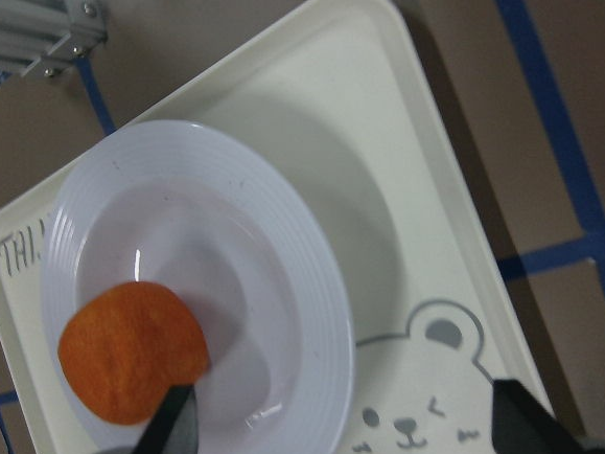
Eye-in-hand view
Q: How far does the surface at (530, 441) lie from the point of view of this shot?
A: Depth: 12.1 cm.
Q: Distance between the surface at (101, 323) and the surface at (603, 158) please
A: Around 24.5 cm.
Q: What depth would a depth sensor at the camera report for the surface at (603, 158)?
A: It's 18.9 cm away.
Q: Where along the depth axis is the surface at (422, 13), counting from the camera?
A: It's about 21.4 cm away.
